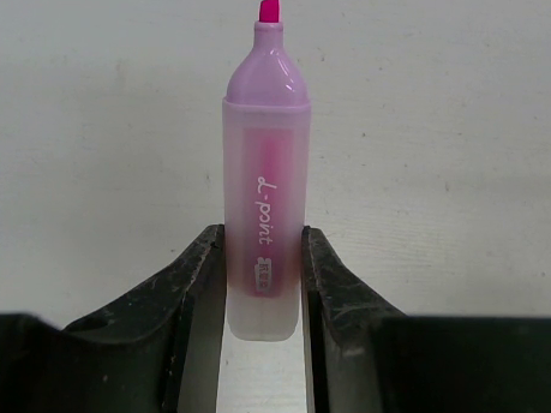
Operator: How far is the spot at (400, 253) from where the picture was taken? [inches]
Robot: It's 12.5 in away.
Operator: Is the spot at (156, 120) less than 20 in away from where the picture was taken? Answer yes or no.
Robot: yes
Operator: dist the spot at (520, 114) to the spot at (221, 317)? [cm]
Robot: Around 31.0 cm.
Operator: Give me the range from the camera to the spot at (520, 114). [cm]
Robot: Its depth is about 34.5 cm.
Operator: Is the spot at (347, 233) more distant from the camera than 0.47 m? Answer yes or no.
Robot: no
